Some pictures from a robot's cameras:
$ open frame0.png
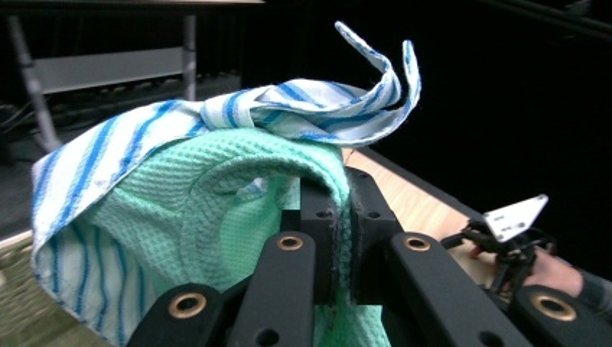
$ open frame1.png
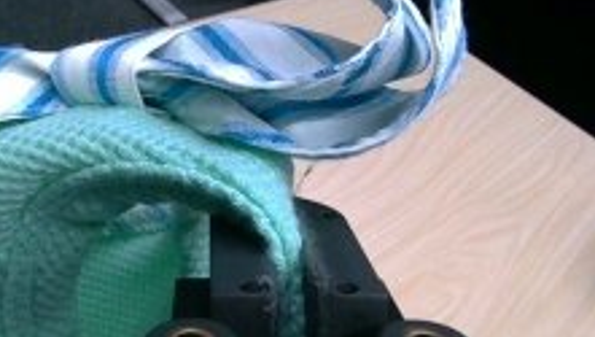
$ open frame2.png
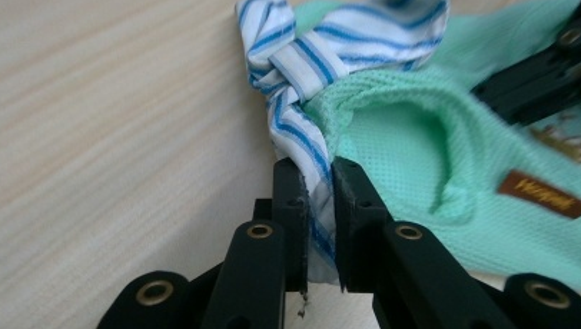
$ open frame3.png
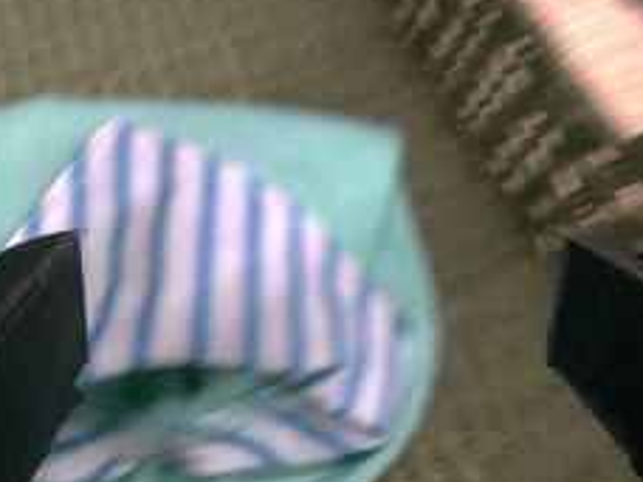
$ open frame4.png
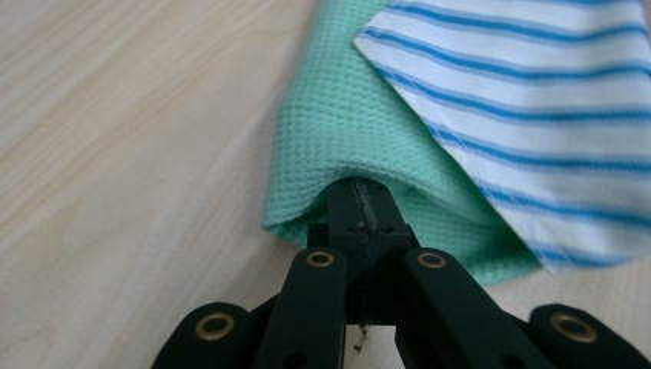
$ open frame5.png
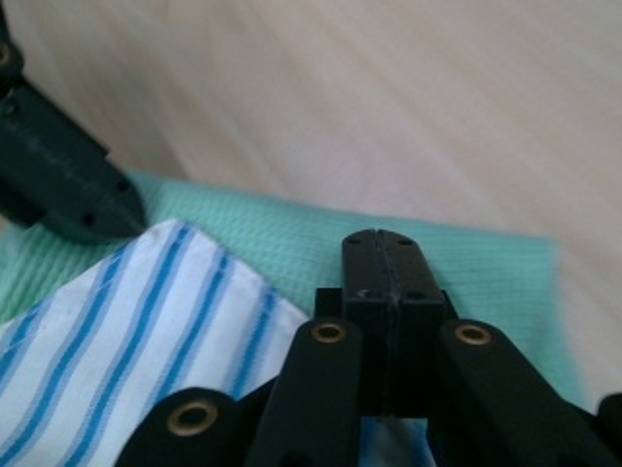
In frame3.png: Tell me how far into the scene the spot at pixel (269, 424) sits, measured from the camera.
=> 18.3 cm
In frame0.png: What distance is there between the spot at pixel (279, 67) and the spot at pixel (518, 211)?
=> 150.0 cm
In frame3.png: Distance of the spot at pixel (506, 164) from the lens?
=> 22.6 cm
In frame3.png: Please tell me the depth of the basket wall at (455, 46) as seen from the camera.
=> 22.2 cm
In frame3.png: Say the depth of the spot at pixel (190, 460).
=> 17.8 cm
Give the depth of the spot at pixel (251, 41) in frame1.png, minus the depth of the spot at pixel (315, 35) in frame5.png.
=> -6.1 cm
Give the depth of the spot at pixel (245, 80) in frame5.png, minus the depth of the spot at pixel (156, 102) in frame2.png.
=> 2.3 cm
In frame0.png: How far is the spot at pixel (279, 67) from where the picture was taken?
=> 172.2 cm
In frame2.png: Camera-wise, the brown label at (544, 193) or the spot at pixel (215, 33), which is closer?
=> The brown label at (544, 193)
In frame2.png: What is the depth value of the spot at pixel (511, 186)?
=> 12.6 cm
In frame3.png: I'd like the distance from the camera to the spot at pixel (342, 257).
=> 19.2 cm
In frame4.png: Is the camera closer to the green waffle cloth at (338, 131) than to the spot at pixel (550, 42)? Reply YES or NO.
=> YES
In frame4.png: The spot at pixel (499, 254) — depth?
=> 9.8 cm
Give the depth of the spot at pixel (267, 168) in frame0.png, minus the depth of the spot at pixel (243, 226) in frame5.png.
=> -3.4 cm
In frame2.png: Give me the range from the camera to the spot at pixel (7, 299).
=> 10.4 cm
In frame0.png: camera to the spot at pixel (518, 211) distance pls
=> 44.2 cm
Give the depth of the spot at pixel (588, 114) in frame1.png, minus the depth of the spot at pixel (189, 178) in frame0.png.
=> 125.2 cm
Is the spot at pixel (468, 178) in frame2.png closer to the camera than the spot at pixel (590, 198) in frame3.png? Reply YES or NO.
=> YES
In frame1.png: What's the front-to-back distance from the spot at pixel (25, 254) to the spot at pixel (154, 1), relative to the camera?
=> 175.1 cm
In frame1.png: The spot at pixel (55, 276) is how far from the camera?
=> 10.1 cm
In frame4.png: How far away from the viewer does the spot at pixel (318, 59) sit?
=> 11.4 cm
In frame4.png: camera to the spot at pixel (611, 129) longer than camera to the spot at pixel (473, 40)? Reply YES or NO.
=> NO
